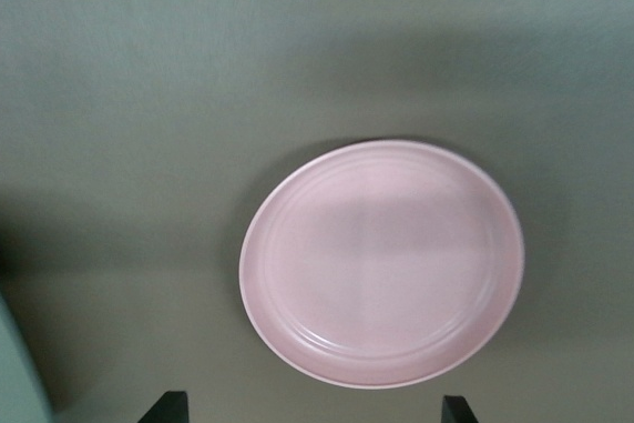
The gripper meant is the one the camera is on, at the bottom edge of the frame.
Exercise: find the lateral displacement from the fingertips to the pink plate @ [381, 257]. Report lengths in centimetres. right: 3.9
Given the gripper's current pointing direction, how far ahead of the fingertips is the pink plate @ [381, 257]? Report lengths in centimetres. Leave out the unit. 15.7
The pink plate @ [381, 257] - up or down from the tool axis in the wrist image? up
